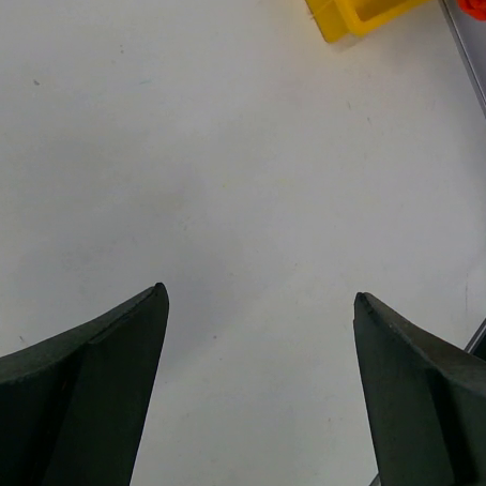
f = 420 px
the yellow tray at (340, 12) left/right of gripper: Right.
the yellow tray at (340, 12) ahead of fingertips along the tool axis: 0.422 m.
